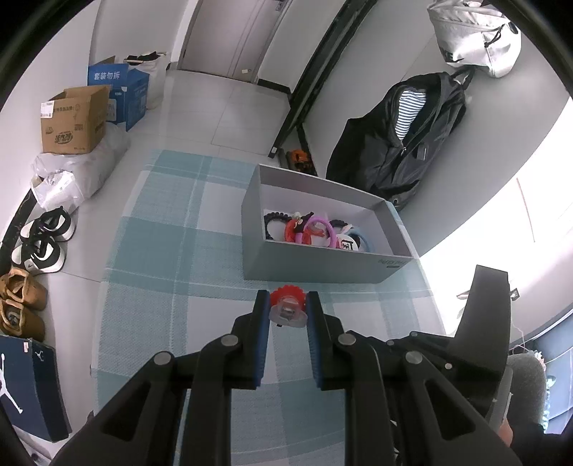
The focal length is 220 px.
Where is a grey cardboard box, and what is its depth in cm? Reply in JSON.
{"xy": [275, 190], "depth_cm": 24.2}
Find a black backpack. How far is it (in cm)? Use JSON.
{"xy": [371, 159], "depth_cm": 45.3}
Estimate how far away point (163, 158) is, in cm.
24.5
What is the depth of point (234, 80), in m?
1.76
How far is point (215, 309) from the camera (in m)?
0.18
